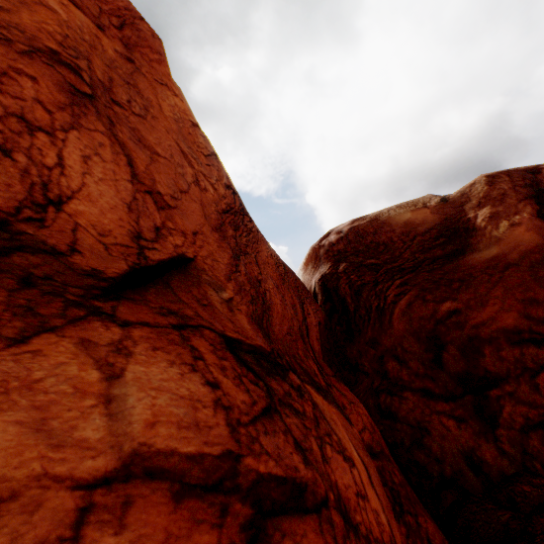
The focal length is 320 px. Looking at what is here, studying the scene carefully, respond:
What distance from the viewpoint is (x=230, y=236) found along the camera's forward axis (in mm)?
8121

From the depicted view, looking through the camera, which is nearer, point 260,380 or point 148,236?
point 260,380

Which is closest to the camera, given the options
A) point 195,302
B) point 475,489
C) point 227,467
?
point 227,467

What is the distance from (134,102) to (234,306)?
5.09m

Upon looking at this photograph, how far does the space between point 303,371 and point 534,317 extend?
6.98m

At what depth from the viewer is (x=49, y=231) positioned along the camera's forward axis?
403cm

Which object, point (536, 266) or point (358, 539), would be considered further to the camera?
point (536, 266)

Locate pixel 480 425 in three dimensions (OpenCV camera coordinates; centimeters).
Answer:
(569, 420, 837)

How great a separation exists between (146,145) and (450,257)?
33.2 ft

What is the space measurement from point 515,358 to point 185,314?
342 inches

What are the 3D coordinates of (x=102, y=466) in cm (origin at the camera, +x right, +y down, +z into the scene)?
(-108, 125, 205)

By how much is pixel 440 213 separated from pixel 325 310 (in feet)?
19.3

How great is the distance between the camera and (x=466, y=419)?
8.60m

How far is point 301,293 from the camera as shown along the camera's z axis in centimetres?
1069

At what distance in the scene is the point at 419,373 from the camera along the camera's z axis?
9.55 meters

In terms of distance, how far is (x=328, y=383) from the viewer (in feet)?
24.0

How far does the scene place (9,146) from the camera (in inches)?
161

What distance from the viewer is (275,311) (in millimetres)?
7167

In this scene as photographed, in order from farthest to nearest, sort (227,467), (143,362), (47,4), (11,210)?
(47,4)
(11,210)
(143,362)
(227,467)

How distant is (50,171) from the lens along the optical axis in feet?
14.5

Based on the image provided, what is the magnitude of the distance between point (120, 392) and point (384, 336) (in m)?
9.65

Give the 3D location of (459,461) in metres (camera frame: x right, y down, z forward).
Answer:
(5.43, 5.49, 8.88)

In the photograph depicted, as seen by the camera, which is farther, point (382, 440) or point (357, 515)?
point (382, 440)
